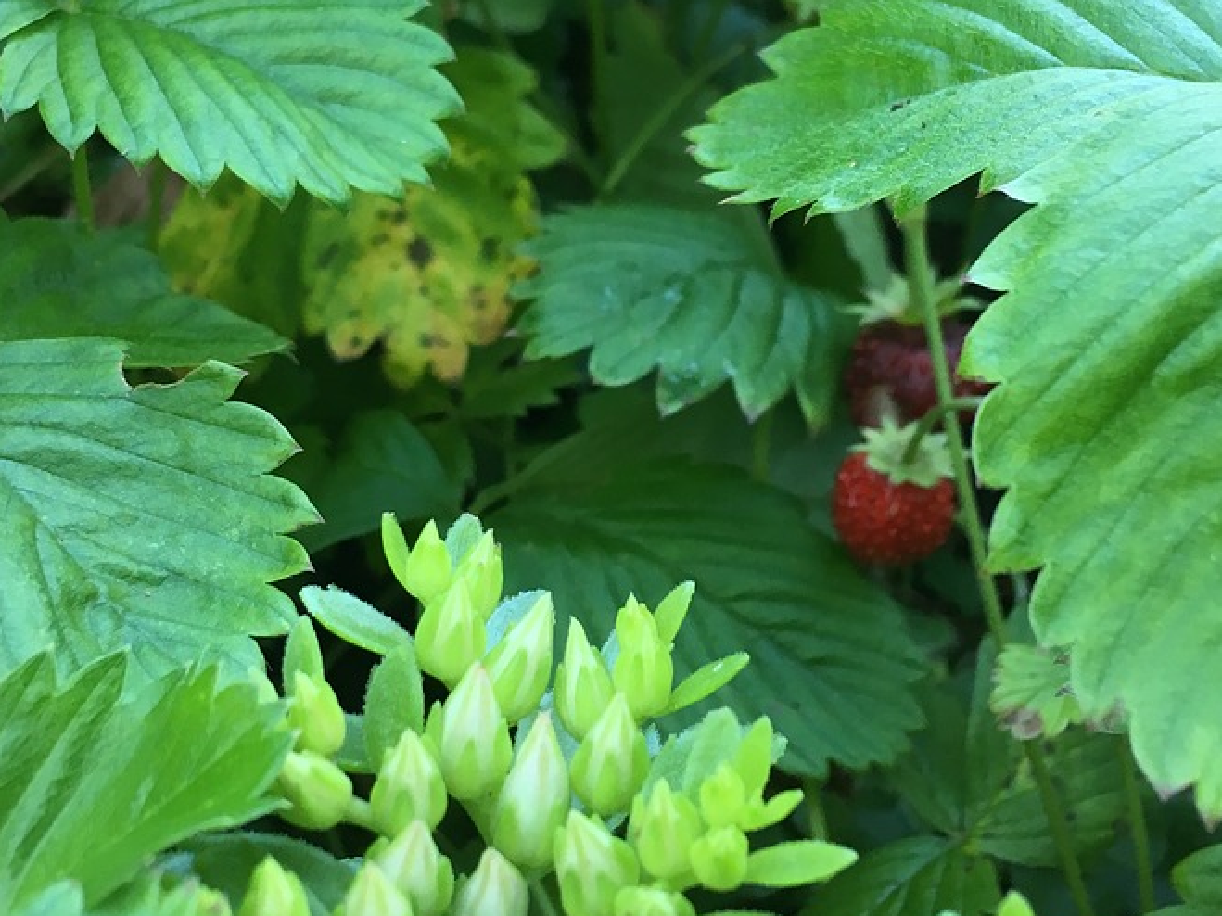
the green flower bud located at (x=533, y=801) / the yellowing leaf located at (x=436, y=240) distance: 0.100 meters
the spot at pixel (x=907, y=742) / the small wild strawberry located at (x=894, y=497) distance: 0.023 meters
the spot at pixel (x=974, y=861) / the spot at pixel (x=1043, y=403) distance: 0.060 meters
